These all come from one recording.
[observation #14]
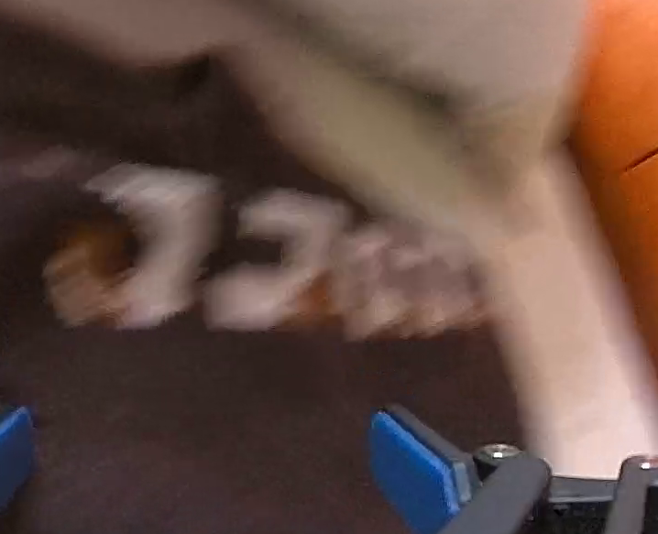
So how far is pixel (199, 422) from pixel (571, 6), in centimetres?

about 44.3 centimetres

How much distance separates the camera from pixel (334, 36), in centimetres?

about 42.3 centimetres

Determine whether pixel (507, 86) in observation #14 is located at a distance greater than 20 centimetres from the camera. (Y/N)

Y

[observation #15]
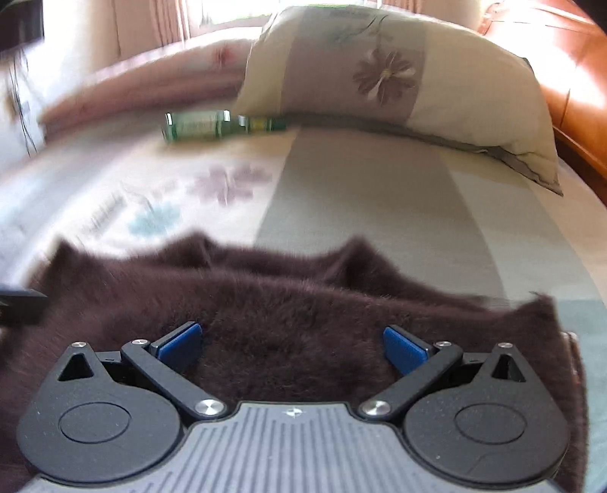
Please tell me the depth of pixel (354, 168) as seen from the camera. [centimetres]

about 43.7 centimetres

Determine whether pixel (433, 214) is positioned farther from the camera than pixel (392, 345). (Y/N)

Y

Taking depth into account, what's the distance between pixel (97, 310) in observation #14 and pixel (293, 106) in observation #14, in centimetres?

about 21.5 centimetres

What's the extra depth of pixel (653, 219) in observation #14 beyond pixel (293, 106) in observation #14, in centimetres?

about 32.8 centimetres

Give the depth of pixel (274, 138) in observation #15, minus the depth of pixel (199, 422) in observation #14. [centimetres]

32.5 centimetres

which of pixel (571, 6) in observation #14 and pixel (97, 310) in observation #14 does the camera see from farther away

pixel (571, 6) in observation #14

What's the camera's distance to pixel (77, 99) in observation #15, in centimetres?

about 69.8 centimetres

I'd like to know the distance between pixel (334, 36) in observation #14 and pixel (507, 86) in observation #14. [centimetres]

about 14.7 centimetres

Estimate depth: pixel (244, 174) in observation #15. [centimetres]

about 43.7 centimetres

